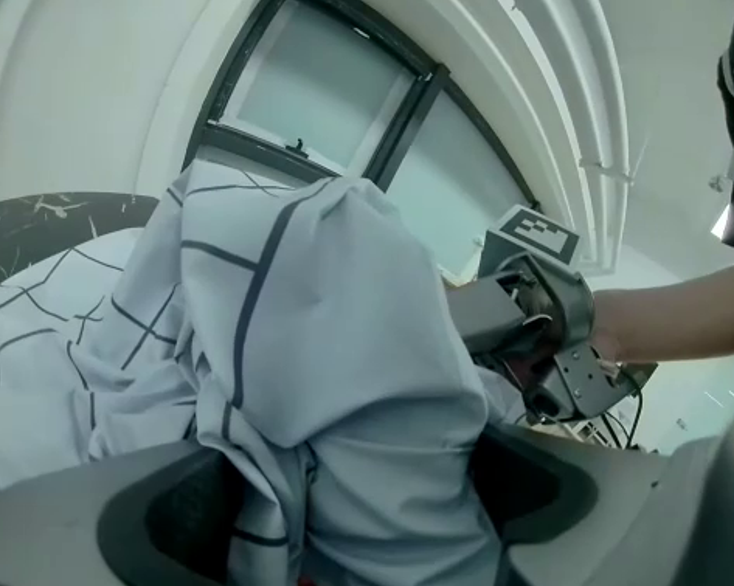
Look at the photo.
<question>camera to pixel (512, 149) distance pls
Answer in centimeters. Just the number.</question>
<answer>143.5</answer>
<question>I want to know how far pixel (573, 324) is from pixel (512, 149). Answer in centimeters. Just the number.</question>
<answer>195.0</answer>
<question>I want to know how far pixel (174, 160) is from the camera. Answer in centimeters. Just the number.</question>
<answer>61.4</answer>
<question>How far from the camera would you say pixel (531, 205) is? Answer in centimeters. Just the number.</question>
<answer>202.2</answer>
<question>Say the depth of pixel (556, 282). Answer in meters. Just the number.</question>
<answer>0.120</answer>
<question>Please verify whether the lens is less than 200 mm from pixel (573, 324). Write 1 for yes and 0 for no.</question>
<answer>1</answer>
